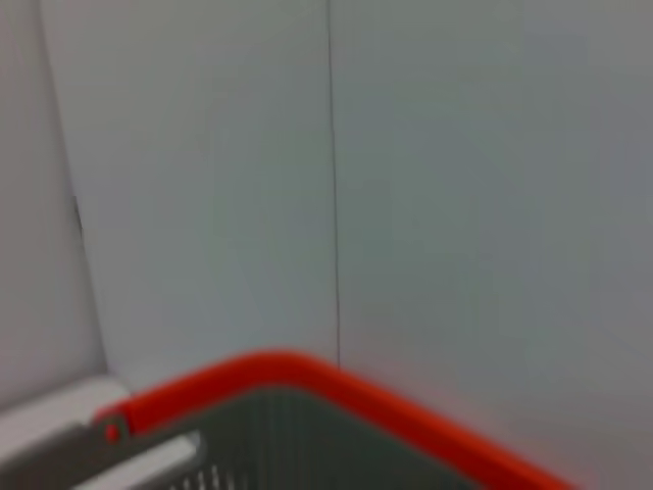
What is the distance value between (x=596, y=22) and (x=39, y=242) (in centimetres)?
59.3

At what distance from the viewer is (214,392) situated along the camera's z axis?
40.6 cm

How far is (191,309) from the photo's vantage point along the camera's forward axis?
0.58m

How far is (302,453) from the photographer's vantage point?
1.442 ft

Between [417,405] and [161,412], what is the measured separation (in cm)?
16.3

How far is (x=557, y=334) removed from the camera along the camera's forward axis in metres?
0.33

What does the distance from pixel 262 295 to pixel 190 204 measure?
4.27 inches

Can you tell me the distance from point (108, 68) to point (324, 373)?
35.3 centimetres

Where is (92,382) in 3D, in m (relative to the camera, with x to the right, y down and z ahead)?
(-0.278, 0.155, 0.722)

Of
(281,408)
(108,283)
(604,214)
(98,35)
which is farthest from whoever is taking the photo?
(108,283)

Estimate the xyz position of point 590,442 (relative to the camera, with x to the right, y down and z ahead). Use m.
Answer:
(0.135, 0.102, 0.327)

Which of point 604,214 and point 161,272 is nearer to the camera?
point 604,214

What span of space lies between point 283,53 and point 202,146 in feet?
0.41

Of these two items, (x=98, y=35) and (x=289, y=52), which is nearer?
(x=289, y=52)

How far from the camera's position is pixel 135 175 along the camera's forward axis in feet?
1.93

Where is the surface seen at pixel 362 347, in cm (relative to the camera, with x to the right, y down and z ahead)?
(2.1, 7.0, 43.3)

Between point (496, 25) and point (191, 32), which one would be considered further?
point (191, 32)

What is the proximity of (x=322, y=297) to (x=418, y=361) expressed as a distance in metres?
0.09

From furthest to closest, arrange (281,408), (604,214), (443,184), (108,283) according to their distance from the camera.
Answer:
(108,283) > (281,408) > (443,184) > (604,214)

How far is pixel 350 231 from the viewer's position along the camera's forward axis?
0.42 metres

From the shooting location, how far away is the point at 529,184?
319 millimetres

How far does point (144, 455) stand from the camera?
379 millimetres

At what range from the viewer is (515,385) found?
35.2 cm
